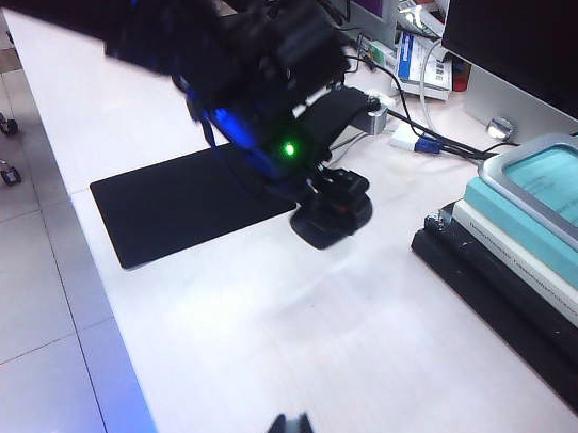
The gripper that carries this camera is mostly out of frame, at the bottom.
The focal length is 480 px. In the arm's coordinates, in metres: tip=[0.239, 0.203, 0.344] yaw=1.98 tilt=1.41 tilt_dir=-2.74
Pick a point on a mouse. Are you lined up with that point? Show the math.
Mouse: at (328, 221)
Where the gripper would land if it went straight down: below the image
Error right in the image ~ 0.002 m
Error up in the image ~ 0.294 m
Image right, in the arm's axes = (cos(yaw), sin(yaw)) = (cos(1.98), sin(1.98)) = (-0.398, 0.917)
Image up, in the arm's axes = (-sin(yaw), cos(yaw)) = (-0.917, -0.398)
Move = error right * image right + error up * image up = 0.002 * (-0.398, 0.917) + 0.294 * (-0.917, -0.398) = (-0.270, -0.115) m
Goal = tip + move = (0.239, 0.203) + (-0.270, -0.115) = (-0.031, 0.088) m
Distance to move = sqrt((-0.270)**2 + (-0.115)**2) = 0.293 m
Lined up (within 0.02 m)? 0.293 >= 0.02, so no
